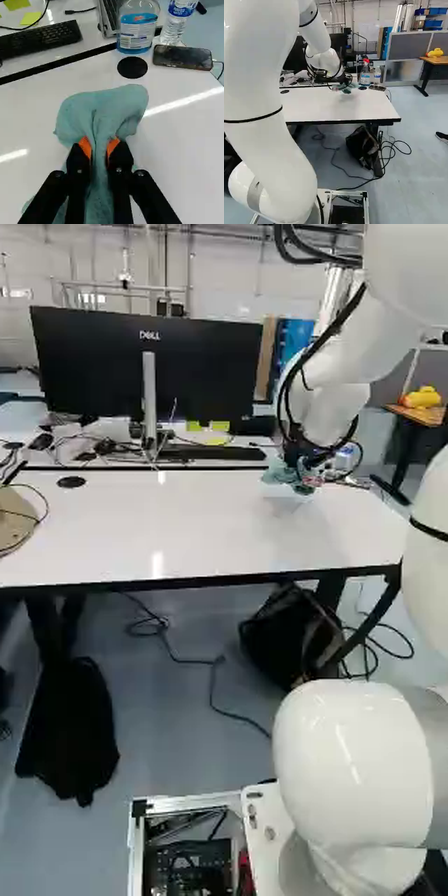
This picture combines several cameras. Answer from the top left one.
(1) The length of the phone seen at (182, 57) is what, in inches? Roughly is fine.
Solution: 7
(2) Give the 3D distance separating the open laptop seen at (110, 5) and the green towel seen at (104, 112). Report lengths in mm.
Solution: 586
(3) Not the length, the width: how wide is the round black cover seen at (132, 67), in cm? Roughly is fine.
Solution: 9
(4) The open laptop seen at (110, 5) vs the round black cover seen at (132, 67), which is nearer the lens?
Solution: round black cover
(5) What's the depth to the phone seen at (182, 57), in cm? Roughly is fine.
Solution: 41
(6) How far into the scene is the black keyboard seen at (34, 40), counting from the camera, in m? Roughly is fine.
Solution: 0.48
